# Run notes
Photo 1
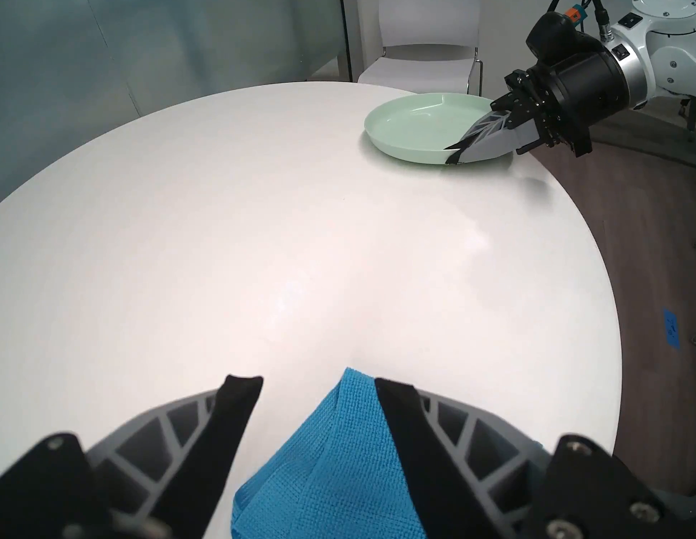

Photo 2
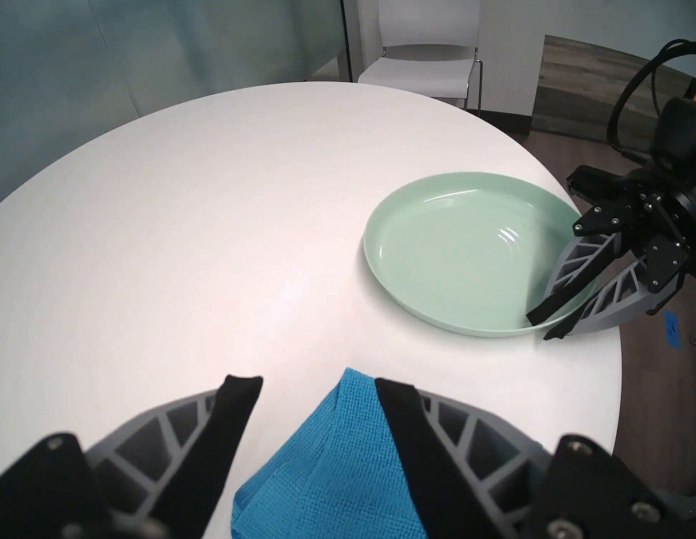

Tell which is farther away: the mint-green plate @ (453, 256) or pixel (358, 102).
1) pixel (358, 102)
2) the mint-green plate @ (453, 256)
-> 1)
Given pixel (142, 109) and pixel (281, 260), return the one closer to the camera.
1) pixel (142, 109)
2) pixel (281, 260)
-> 2)
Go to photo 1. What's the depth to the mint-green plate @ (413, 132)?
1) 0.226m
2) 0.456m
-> 2)
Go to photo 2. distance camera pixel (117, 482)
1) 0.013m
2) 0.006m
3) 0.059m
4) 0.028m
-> 3)
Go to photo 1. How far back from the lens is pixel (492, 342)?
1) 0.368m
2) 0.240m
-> 2)
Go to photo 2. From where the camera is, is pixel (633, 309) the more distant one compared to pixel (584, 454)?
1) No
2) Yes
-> 2)
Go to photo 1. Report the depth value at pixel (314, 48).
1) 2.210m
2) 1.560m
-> 2)
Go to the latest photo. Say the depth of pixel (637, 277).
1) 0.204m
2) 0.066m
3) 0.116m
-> 1)
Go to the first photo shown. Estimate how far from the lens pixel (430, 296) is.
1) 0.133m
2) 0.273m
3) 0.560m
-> 2)
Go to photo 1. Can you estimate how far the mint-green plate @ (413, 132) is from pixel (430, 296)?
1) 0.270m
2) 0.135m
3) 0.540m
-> 1)
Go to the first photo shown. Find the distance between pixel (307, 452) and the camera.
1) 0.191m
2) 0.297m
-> 1)
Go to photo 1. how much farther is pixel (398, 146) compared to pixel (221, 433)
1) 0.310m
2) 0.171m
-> 1)
